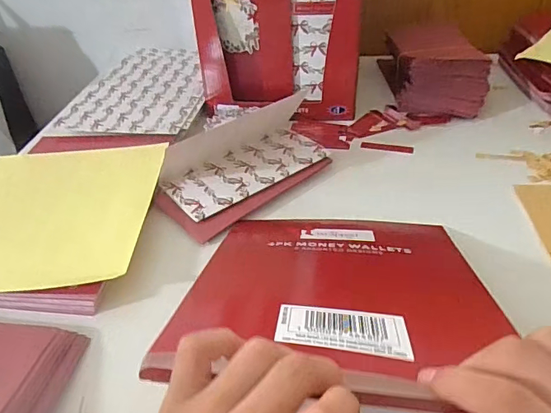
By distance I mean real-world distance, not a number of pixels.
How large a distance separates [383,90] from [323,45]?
159 mm

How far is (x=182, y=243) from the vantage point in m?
0.422

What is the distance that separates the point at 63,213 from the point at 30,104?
0.589 metres

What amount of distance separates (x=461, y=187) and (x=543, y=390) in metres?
0.332

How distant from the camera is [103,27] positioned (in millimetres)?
839

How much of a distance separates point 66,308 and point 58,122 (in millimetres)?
318

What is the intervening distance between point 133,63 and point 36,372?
1.834 feet

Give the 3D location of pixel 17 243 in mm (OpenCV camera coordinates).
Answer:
(-240, 34, 416)

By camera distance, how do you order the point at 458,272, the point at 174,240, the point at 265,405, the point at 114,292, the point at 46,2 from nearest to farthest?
the point at 265,405
the point at 458,272
the point at 114,292
the point at 174,240
the point at 46,2

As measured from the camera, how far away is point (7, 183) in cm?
48.1

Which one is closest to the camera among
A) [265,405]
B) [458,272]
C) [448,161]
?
[265,405]

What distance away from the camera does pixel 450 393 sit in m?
0.189

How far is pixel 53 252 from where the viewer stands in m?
0.410

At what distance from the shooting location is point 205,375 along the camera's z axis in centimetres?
19.5

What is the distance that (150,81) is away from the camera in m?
0.685

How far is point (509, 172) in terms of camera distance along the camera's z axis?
0.496 m

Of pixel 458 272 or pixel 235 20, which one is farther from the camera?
pixel 235 20

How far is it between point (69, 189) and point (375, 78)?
0.482m

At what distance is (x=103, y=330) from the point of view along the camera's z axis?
355 mm

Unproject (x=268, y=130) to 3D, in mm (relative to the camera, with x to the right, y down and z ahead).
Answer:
(-9, -90, 545)

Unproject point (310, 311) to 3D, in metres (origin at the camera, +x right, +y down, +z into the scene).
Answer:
(0.020, 0.061, 0.266)

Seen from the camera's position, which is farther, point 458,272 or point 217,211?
point 217,211

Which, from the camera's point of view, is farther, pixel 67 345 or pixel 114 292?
pixel 114 292
